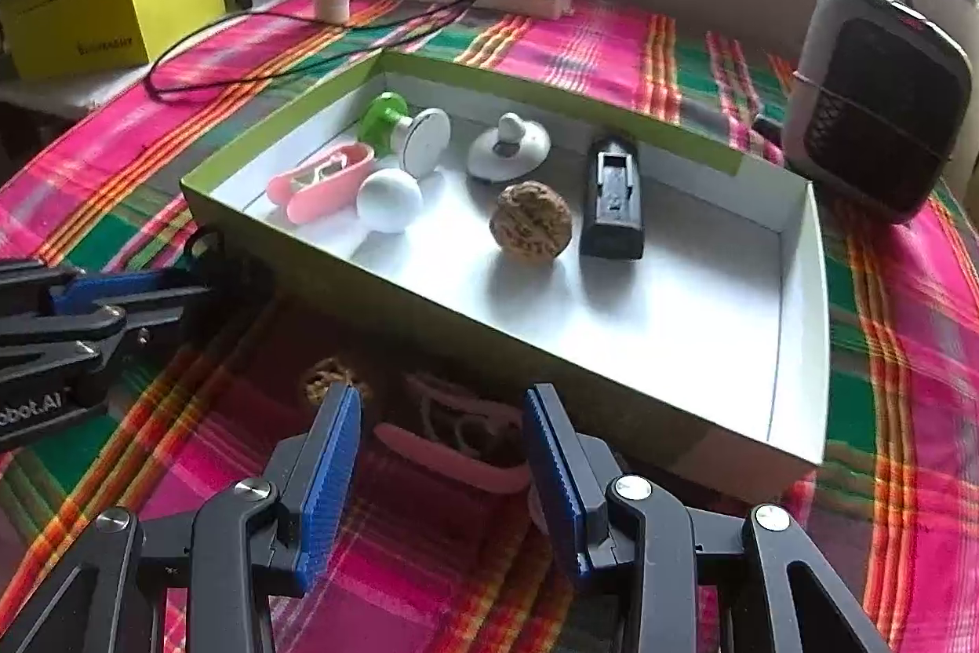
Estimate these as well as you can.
If you use the white ball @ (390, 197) as a reference, is the yellow box @ (115, 5) on the left or the right in the photo? Left.
On the screen, which way vertically is the white ball from the yellow box @ (115, 5)? Up or down? Down.
Is the 0.054 meters finger gap too small to fit the white ball? True or false? False.
With respect to the camera, is the white ball moved farther or closer when it's brought to the yellow box @ (115, 5)? Farther.
